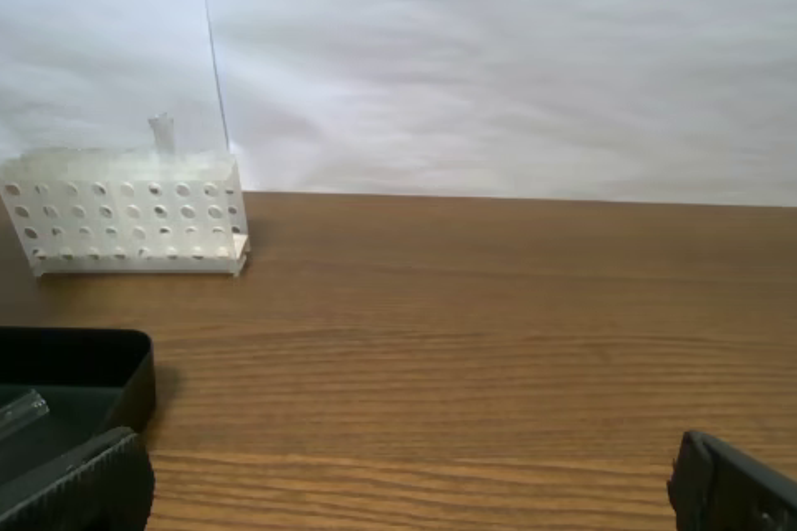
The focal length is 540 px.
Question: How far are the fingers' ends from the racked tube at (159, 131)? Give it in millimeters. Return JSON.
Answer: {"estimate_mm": 428}

